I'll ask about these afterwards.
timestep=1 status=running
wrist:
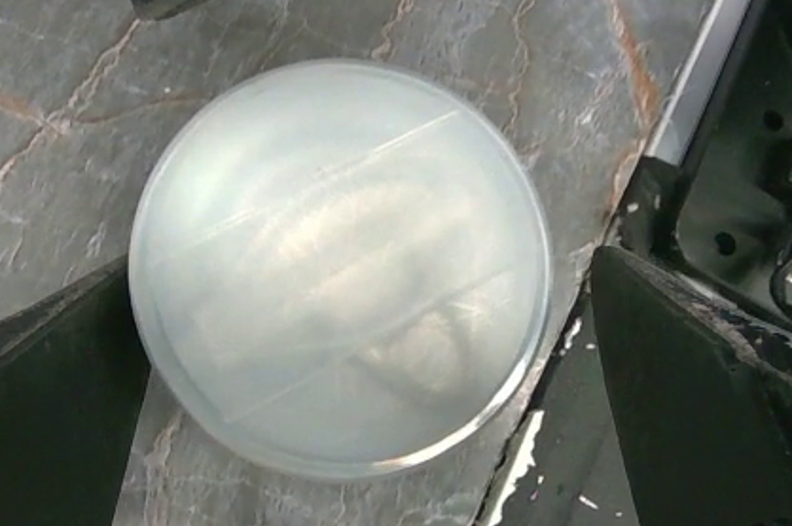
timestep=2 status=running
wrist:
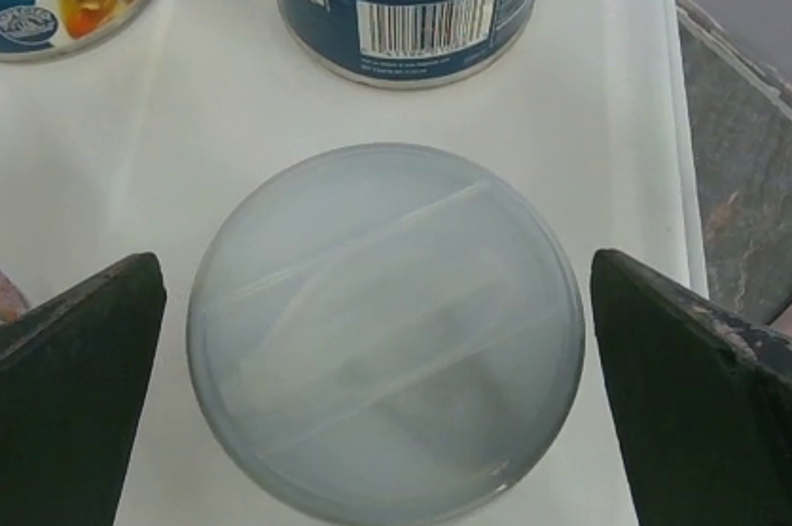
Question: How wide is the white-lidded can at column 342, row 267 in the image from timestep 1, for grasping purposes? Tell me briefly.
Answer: Close to 7 centimetres.

